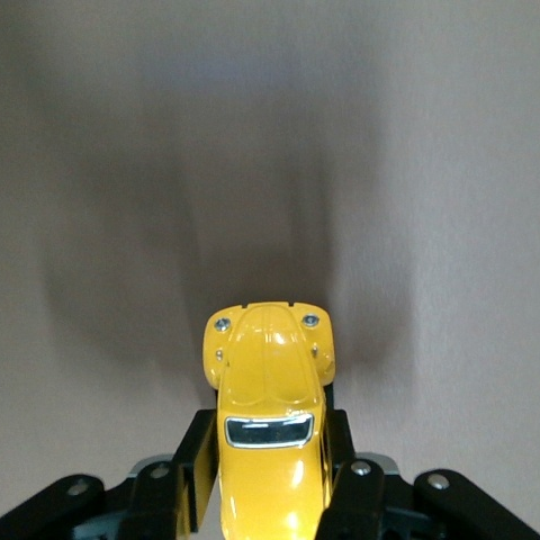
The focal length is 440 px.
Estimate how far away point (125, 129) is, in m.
0.154
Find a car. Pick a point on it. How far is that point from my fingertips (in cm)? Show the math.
Where the fingertips would meet: pixel (272, 430), depth: about 16.4 cm
Car: pixel (266, 432), depth: about 13.0 cm
Ahead = object depth - fingertip depth = 13.0 - 16.4 = -3.4 cm
Right of the fingertips: about 0.0 cm
Down from the fingertips: about -1.2 cm
Distance = sqrt(ahead^2 + right^2 + down^2) = sqrt((-3.4)^2 + 0.0^2 + (-1.2)^2) = 3.6 cm
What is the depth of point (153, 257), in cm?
16.2
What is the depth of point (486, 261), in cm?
15.9
